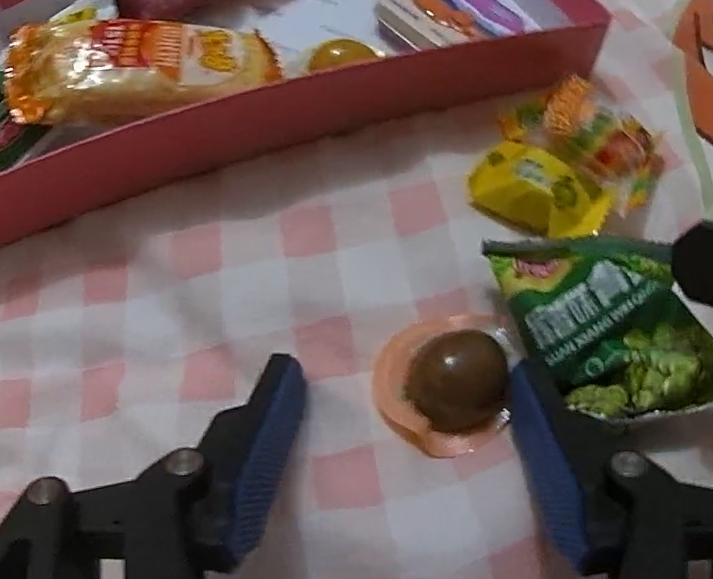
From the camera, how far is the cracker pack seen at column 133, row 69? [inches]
5.2 in
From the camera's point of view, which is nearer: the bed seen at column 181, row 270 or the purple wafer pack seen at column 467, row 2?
The bed
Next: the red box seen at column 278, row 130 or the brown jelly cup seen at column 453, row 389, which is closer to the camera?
The brown jelly cup
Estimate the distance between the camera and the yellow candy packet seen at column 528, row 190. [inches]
5.4 in
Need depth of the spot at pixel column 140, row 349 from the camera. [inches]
5.2 in
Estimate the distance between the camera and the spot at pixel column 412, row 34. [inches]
6.7 in
